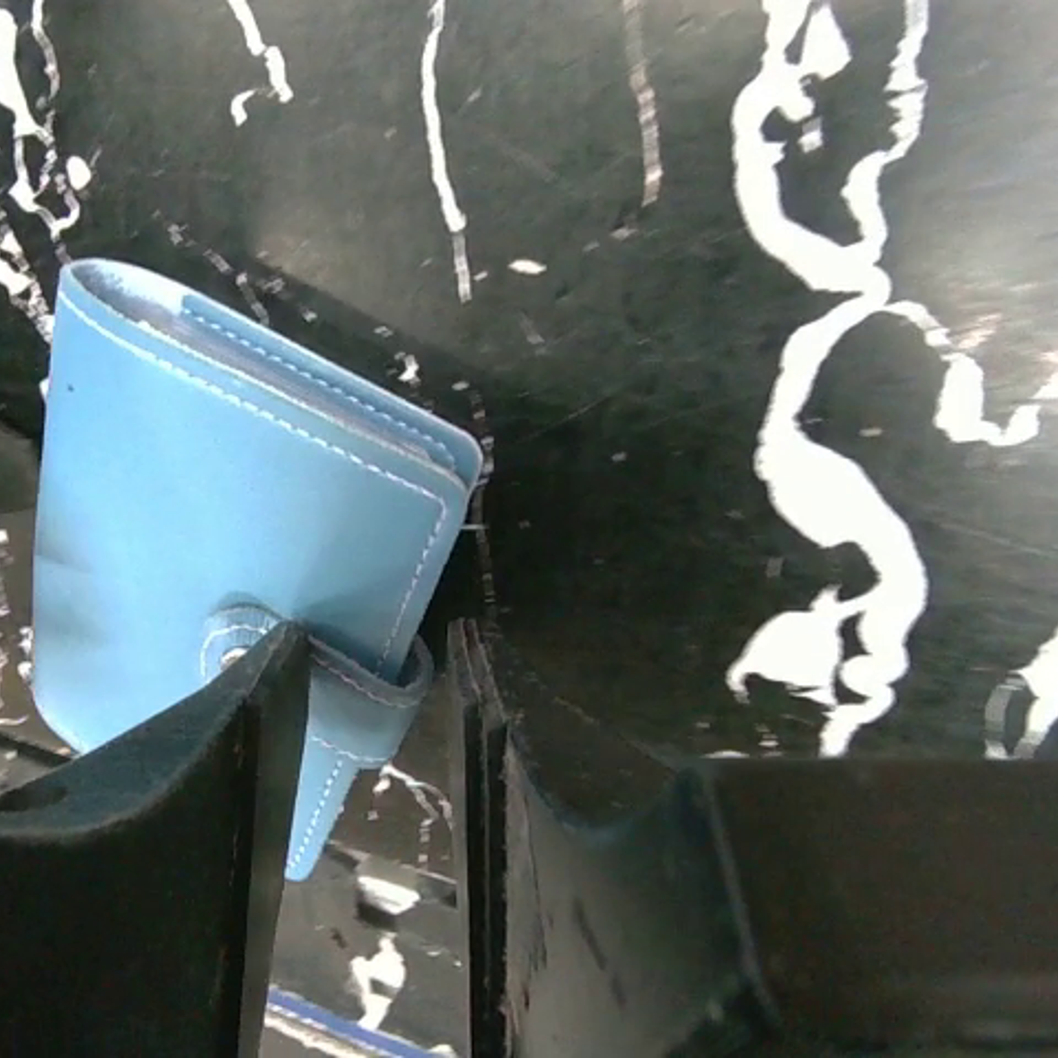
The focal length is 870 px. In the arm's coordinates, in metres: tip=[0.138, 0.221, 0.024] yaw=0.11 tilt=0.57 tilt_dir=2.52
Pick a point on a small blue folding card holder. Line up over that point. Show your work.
Small blue folding card holder: pixel (234, 486)
Going straight down, the gripper lands at: (377, 634)
Error right in the image ~ -0.022 m
Error up in the image ~ 0.027 m
Image right, in the arm's axes = (cos(yaw), sin(yaw)) = (cos(0.11), sin(0.11)) = (0.994, 0.110)
Image up, in the arm's axes = (-sin(yaw), cos(yaw)) = (-0.110, 0.994)
Move = error right * image right + error up * image up = -0.022 * (0.994, 0.110) + 0.027 * (-0.110, 0.994) = (-0.025, 0.024) m
Target = tip + move = (0.138, 0.221) + (-0.025, 0.024) = (0.113, 0.245) m
Distance to move = sqrt((-0.025)**2 + 0.024**2) = 0.035 m
Lined up to begin with (within 0.02 m)? 0.035 >= 0.02, so no
